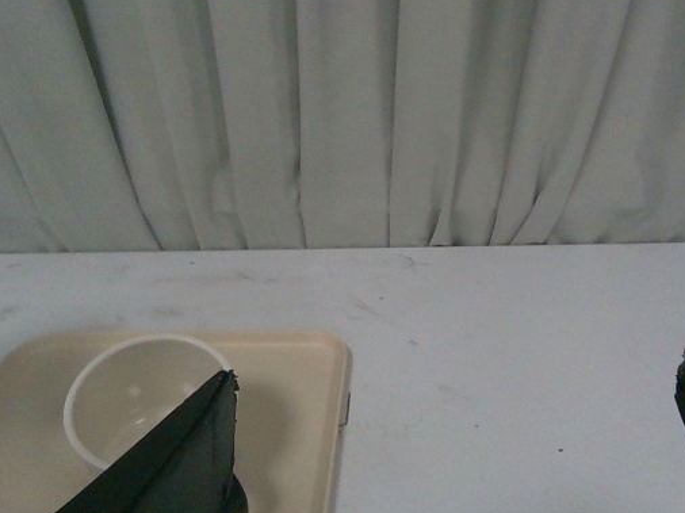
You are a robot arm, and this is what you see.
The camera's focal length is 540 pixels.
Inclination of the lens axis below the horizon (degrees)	30
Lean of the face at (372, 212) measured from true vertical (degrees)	14
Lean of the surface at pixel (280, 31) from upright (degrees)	6
